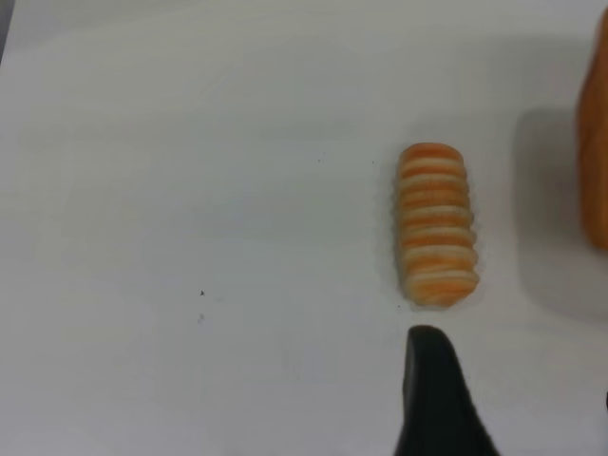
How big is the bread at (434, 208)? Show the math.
True size: about 14.2 cm
Edge pixels: (431, 144), (440, 305)
Size in pixels = sqrt((440 - 431)^2 + (305 - 144)^2) = 161 px
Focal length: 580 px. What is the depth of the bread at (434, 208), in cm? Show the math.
Distance = focal length * true size / size in pixels = 580 * 14.2 / 161 = 51.2 cm
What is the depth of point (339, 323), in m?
0.482
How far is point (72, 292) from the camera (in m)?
0.493
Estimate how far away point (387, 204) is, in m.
0.525
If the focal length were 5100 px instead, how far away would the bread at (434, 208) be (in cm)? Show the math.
Distance = focal length * true size / size in pixels = 5100 * 14.2 / 161 = 449.8 cm
